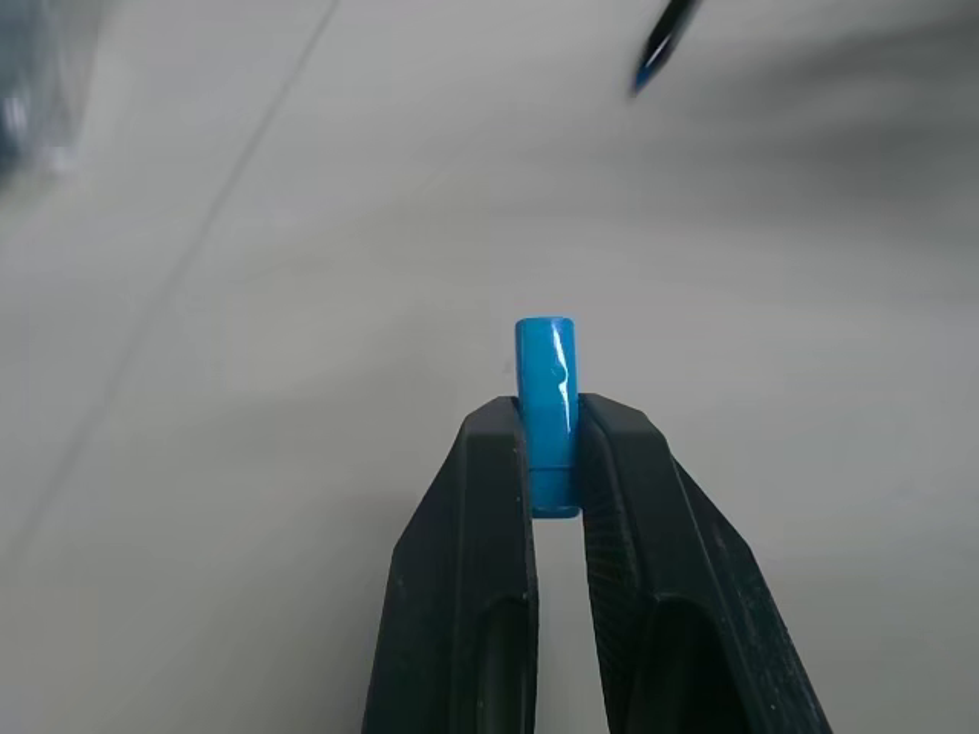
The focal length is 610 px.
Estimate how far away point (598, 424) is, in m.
0.083
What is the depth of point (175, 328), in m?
0.181
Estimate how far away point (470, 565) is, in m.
0.062
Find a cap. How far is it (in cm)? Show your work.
Position in the image: (545, 401)
Endpoints: (544, 316), (553, 517)
Size in the image = √((553 − 544)² + (517 − 316)²) = 201 px
Physical size ≈ 3.1 cm
Depth = focal length × physical size / size in the image = 610 × 3.1 / 201 = 9.4 cm
